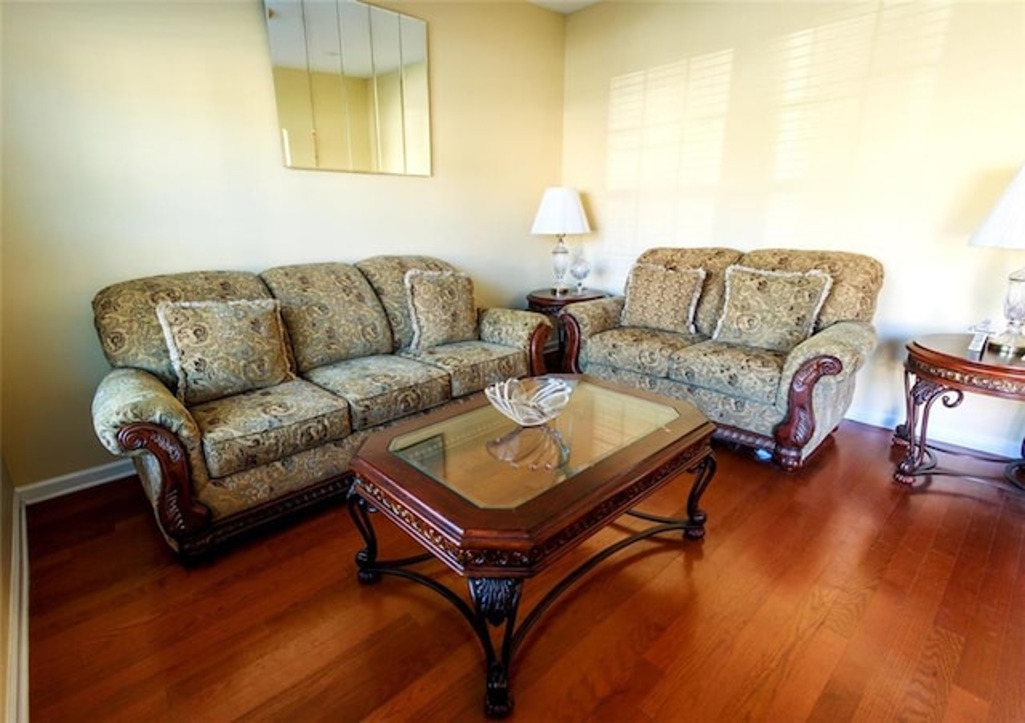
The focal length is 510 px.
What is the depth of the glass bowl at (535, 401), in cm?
188.4
